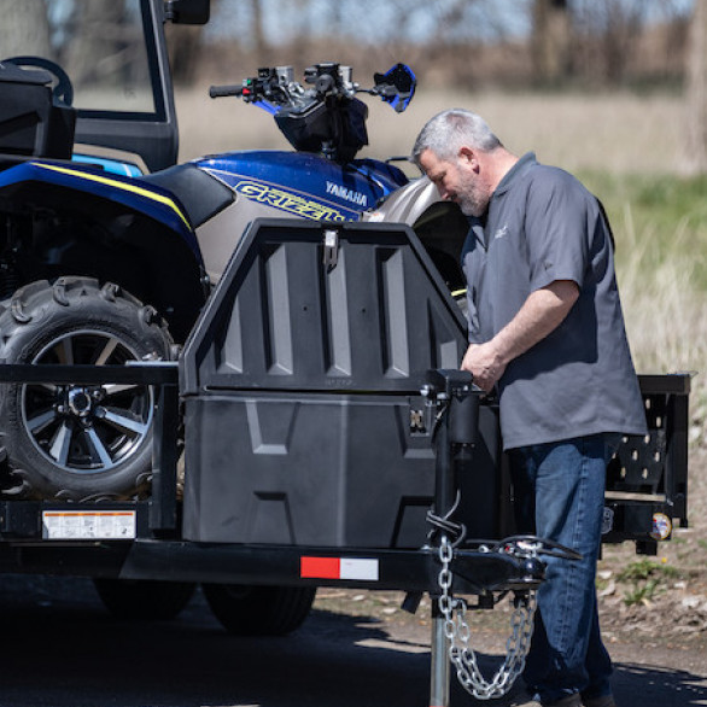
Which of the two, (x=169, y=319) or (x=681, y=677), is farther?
(x=681, y=677)

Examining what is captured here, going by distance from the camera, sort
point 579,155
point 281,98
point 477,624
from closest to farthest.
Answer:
1. point 281,98
2. point 477,624
3. point 579,155

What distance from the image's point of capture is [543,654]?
33.3 ft

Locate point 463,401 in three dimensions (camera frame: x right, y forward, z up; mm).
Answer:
(293, 9070, -126)

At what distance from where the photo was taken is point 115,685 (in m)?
11.9

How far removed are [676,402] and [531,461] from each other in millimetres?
906

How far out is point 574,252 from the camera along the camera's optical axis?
9610 mm

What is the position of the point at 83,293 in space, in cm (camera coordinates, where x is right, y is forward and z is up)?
(-78, 986, 17)

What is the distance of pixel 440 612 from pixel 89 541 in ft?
3.36

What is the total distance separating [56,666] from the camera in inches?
502

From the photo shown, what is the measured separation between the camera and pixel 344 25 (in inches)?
2739

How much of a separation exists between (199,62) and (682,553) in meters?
51.6

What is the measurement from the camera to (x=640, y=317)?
21891mm

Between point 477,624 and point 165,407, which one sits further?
point 477,624

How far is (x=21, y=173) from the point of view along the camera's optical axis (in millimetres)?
9797

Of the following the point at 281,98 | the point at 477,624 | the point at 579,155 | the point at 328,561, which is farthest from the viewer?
the point at 579,155

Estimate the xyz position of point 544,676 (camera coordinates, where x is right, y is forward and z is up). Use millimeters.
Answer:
(567, 10133, -956)

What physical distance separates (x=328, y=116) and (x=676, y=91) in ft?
173

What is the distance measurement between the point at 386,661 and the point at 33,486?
4.11m

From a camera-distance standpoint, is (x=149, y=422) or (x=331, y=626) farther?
(x=331, y=626)

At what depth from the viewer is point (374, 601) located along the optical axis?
1630cm

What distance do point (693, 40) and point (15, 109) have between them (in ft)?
94.3

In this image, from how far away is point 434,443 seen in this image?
926 cm
